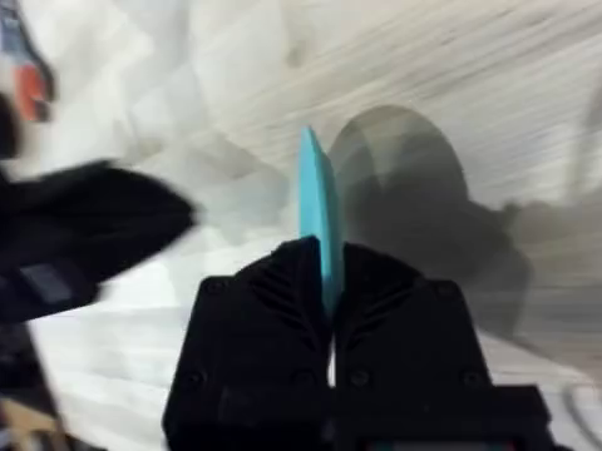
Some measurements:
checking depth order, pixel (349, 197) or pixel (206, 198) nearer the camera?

pixel (349, 197)

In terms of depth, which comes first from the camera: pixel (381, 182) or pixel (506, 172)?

pixel (506, 172)

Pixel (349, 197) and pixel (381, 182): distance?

about 26 millimetres

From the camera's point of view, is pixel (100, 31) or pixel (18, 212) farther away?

pixel (100, 31)

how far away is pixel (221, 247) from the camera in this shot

about 378 millimetres

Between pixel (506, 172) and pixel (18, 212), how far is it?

about 229 millimetres

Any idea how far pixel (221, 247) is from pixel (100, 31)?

about 234 millimetres

